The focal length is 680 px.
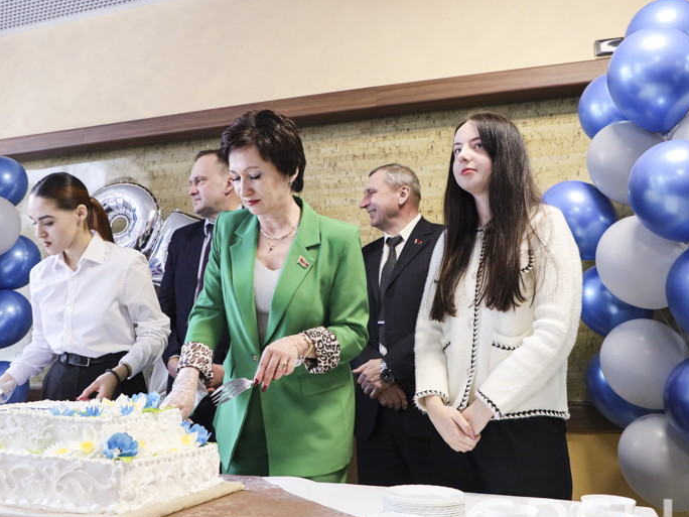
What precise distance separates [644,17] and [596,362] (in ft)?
4.44

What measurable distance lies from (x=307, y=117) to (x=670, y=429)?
7.52 ft

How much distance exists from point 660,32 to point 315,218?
1411 mm

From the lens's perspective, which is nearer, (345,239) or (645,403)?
(345,239)

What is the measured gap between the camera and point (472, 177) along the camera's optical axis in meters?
1.78

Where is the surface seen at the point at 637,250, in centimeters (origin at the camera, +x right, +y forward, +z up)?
(100, 239, 3)

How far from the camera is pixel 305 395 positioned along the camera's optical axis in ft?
5.75

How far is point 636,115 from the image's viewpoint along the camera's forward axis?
2.45 metres

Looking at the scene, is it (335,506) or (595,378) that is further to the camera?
(595,378)

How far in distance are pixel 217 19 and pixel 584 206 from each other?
8.23 feet

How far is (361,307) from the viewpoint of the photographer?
1.86m

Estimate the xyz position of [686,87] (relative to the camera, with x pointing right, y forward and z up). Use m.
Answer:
(1.16, 2.37, 0.58)

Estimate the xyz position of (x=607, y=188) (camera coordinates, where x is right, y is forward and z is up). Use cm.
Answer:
(99, 264, 26)

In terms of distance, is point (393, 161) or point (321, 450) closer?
point (321, 450)

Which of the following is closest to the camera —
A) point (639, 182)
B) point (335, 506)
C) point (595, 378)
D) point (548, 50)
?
point (335, 506)

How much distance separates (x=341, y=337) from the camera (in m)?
1.75

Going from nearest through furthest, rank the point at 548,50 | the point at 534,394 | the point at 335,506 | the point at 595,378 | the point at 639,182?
the point at 335,506
the point at 534,394
the point at 639,182
the point at 595,378
the point at 548,50

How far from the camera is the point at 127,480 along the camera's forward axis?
1183 millimetres

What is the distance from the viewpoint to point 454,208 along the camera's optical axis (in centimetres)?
189

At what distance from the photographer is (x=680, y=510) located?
235 centimetres

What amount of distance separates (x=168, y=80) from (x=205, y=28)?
0.39 metres

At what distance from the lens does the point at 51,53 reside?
4463 millimetres

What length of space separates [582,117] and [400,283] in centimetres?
104
